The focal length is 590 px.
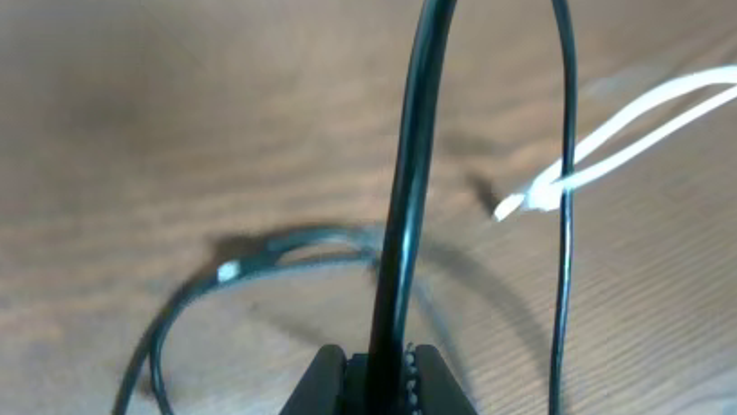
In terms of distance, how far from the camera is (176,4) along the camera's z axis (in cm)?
31.0

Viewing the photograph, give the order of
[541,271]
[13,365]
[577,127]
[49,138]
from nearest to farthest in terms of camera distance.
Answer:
[13,365] < [49,138] < [541,271] < [577,127]

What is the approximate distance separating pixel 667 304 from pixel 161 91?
33.4cm

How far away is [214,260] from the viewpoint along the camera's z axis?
0.949 feet

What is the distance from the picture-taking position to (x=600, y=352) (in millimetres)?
355

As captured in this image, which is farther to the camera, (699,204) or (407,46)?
(699,204)

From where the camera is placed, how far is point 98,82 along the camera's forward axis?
0.288 meters

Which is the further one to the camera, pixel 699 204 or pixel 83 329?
pixel 699 204

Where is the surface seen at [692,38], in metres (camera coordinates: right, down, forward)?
(0.256, -0.133, 0.449)

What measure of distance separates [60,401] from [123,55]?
0.540 ft

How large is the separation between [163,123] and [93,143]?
34mm

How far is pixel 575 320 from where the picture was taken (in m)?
0.354

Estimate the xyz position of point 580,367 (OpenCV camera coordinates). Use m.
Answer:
(0.125, 0.094, 0.348)

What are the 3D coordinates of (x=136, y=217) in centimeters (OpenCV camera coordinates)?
(-11.0, 0.4, 28.1)

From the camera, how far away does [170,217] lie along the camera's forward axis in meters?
0.286

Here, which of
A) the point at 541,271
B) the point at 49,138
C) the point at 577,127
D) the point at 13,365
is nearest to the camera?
the point at 13,365

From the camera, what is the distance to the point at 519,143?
0.368 metres

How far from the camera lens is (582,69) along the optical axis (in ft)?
1.315

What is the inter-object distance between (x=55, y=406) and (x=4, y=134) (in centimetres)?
12.3

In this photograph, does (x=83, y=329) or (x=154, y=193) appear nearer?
(x=83, y=329)

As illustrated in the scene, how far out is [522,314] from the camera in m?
0.342

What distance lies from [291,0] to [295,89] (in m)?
0.055

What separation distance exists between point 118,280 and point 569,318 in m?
0.251
